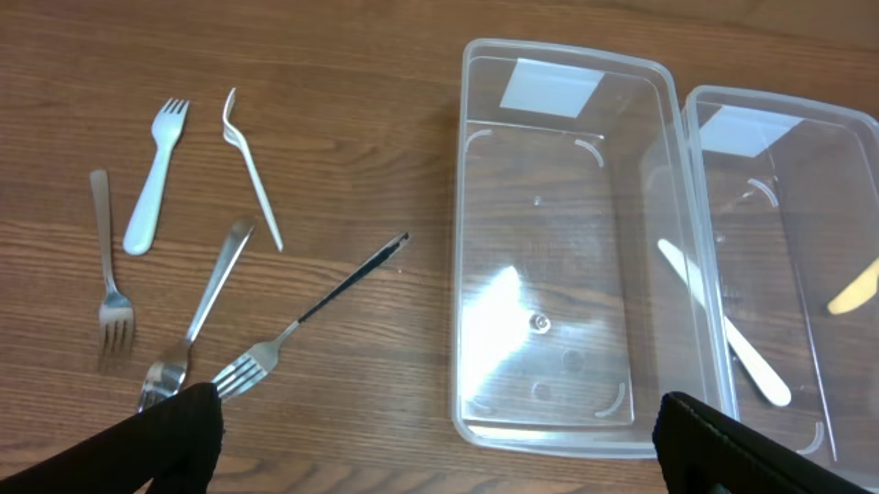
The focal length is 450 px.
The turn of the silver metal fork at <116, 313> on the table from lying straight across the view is 74 degrees.
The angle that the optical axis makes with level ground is 68 degrees.
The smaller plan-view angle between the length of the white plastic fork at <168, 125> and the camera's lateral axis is 89 degrees.
